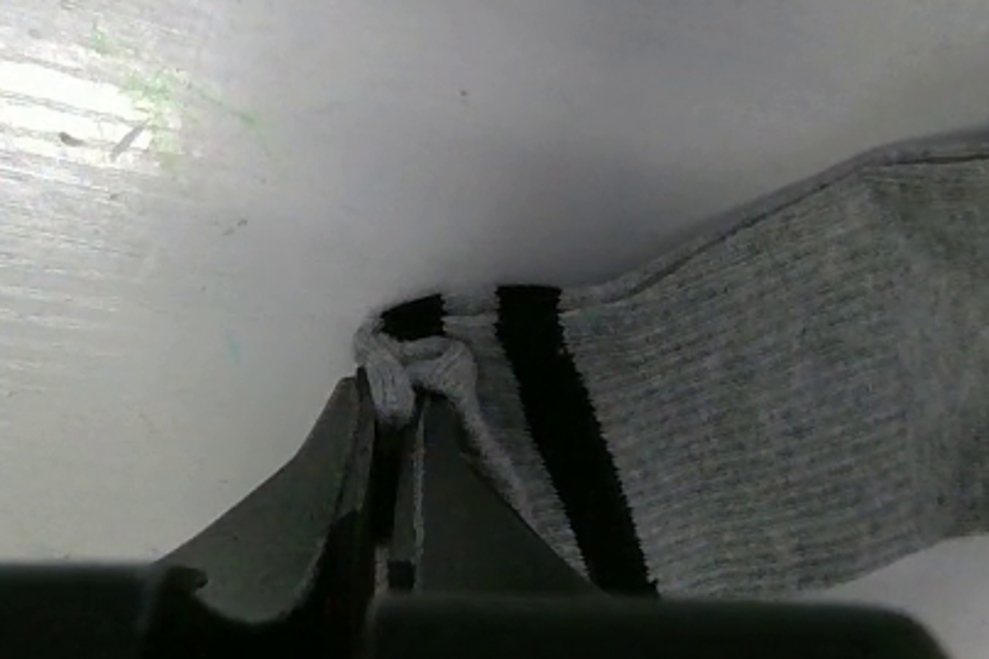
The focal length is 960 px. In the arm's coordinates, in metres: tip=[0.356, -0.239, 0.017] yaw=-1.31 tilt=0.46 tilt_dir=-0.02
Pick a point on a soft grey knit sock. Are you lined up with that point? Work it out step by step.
Soft grey knit sock: pixel (936, 344)
Where the gripper would land: (396, 374)
Offset right in the image: about 0.088 m
Offset up in the image: about 0.005 m
Image right, in the arm's axes = (cos(yaw), sin(yaw)) = (cos(-1.31), sin(-1.31)) = (0.258, -0.966)
Image up, in the arm's axes = (-sin(yaw), cos(yaw)) = (0.966, 0.258)
Move = offset right * image right + offset up * image up = 0.088 * (0.258, -0.966) + 0.005 * (0.966, 0.258) = (0.028, -0.084) m
New position = tip + move = (0.356, -0.239) + (0.028, -0.084) = (0.384, -0.323) m
Length of the move = sqrt(0.028^2 + (-0.084)^2) = 0.089 m
Lined up (within 0.02 m)? 0.089 >= 0.02, so no
